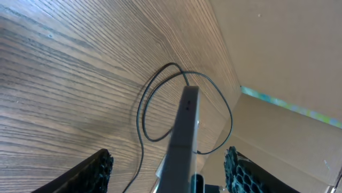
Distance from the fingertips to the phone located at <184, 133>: 4.2 cm.
